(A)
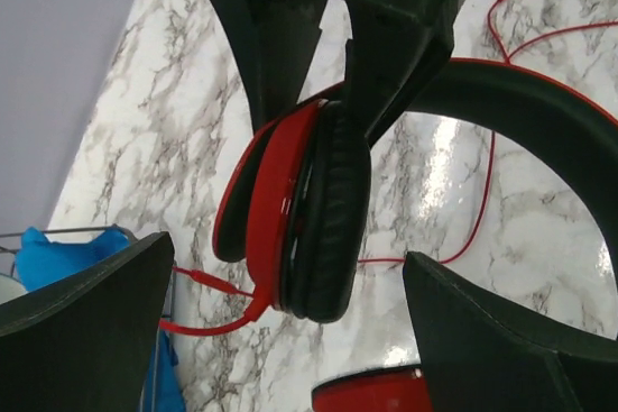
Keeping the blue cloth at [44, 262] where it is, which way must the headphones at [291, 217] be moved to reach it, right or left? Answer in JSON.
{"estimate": "left"}
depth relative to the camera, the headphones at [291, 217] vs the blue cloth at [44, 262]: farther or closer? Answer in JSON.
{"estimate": "closer"}
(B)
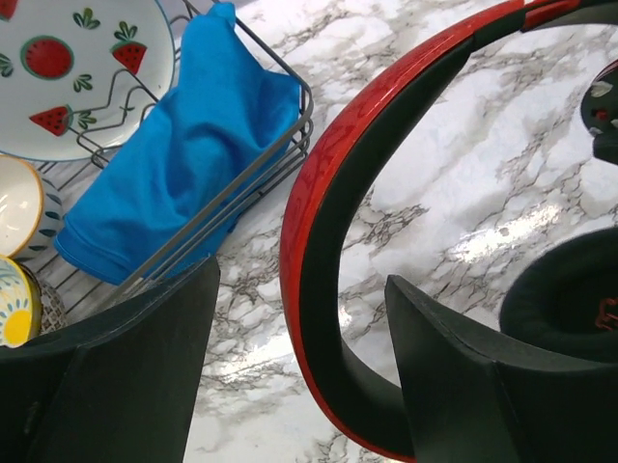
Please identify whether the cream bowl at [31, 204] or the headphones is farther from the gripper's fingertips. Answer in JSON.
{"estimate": "cream bowl"}
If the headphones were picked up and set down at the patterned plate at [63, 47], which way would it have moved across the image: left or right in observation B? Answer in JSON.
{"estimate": "left"}
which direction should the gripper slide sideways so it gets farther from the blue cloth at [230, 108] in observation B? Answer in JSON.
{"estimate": "right"}
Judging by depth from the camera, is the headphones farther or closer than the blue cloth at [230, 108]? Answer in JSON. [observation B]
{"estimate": "closer"}
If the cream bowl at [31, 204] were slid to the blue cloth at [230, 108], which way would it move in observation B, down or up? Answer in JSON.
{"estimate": "up"}
